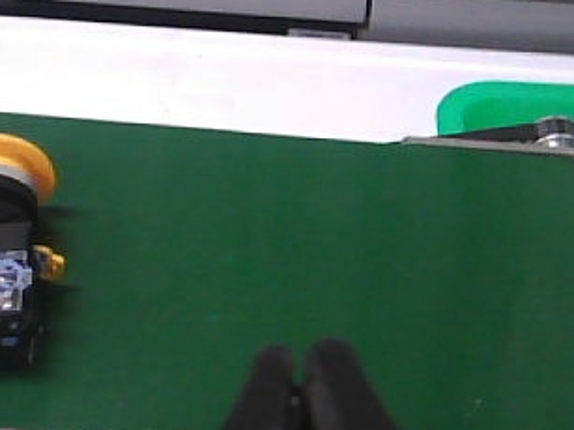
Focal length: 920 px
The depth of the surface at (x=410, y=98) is fifty-two centimetres.
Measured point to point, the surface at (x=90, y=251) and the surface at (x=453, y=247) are thirteen centimetres apart.
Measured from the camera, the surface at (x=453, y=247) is thirty-four centimetres away.
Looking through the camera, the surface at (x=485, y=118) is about forty-seven centimetres away.
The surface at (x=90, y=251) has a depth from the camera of thirty-three centimetres.
